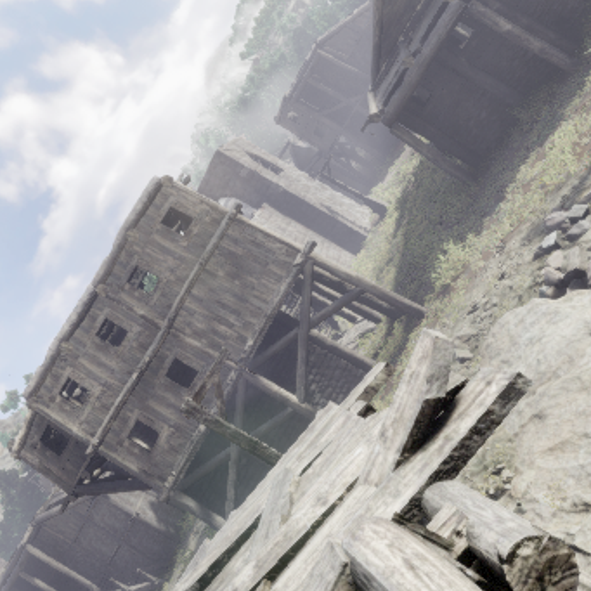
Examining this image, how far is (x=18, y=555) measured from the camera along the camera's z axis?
112 ft

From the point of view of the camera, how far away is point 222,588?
528cm

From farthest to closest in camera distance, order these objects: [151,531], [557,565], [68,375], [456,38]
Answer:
[151,531]
[456,38]
[68,375]
[557,565]

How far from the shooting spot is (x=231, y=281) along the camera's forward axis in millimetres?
18834

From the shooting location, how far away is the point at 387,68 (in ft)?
75.5

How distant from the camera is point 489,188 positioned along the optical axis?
2029cm

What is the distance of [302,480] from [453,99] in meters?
20.5

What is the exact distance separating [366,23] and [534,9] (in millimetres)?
30188

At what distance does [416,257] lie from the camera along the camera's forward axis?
78.7 feet

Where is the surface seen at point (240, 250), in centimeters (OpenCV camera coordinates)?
(-202, -151, 1898)

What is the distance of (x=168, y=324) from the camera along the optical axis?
719 inches

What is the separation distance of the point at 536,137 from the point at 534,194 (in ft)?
12.1

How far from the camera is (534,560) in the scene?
8.43 feet

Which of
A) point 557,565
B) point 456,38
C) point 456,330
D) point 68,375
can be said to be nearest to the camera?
point 557,565

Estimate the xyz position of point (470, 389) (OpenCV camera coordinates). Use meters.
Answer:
(1.19, 0.67, 4.08)

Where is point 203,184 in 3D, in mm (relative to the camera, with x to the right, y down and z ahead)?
(-6417, -7432, 37201)

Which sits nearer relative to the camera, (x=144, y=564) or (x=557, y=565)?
(x=557, y=565)

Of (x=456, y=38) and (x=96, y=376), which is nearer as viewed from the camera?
(x=96, y=376)

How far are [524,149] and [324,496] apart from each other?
17.9 meters

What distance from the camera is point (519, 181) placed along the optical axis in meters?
18.4

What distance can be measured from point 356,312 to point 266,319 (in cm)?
637

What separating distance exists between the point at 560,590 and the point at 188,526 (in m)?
34.8
